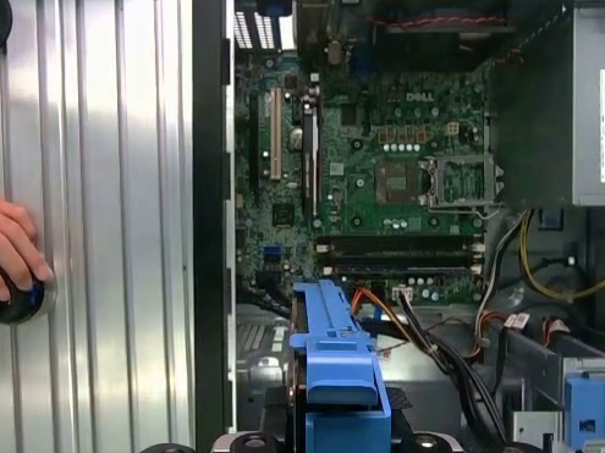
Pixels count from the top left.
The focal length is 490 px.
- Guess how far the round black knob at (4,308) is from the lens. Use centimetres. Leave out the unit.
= 43.9
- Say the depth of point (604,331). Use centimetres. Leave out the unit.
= 43.9
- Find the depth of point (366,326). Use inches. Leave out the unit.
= 16.7
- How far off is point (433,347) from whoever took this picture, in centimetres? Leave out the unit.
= 41.9
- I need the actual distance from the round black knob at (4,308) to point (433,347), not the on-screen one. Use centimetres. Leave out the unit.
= 38.7
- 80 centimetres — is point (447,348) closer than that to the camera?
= Yes.
